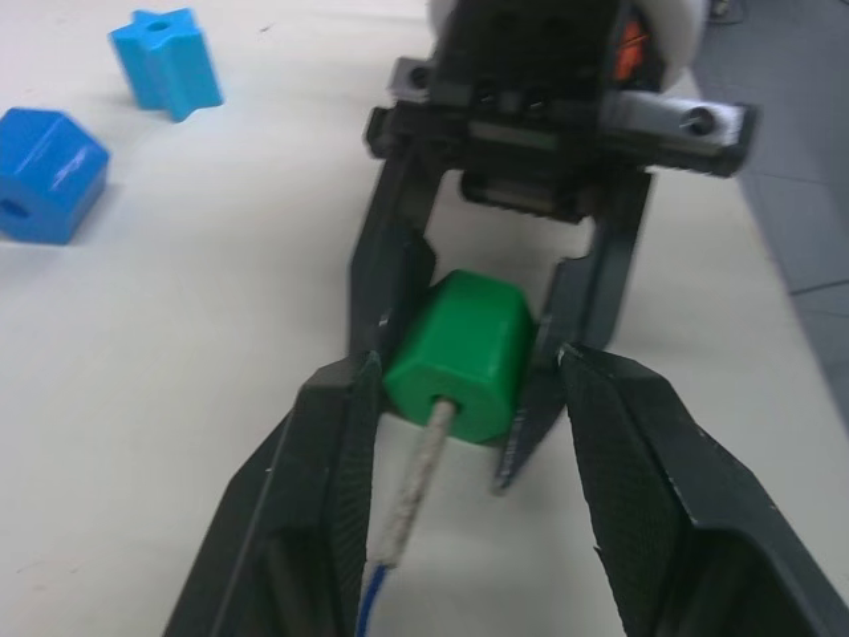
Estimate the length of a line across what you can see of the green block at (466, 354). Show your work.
True size: about 2.4 cm
Edge pixels: (410, 334), (522, 374)
Size in pixels = sqrt((522 - 410)^2 + (374 - 334)^2) = 119 px
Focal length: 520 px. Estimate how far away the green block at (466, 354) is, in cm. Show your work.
Distance = focal length * true size / size in pixels = 520 * 2.4 / 119 = 10.5 cm
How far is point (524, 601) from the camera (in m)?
0.088
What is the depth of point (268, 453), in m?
0.067
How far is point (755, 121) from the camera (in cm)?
9.7
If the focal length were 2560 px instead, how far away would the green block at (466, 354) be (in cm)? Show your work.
Distance = focal length * true size / size in pixels = 2560 * 2.4 / 119 = 51.6 cm
